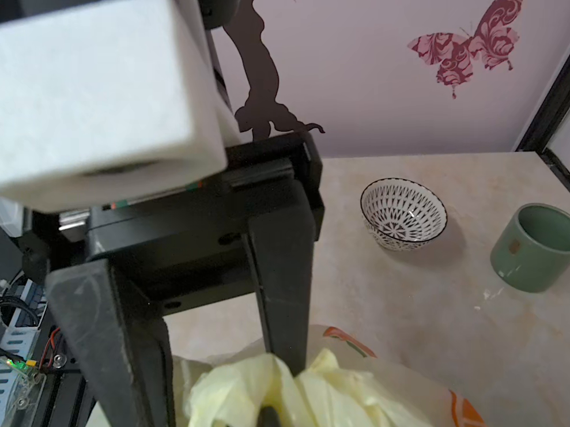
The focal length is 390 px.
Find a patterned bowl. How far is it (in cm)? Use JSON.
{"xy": [399, 204], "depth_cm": 58.0}
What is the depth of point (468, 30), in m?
0.61
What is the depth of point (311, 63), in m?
0.65
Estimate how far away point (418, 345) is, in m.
0.47
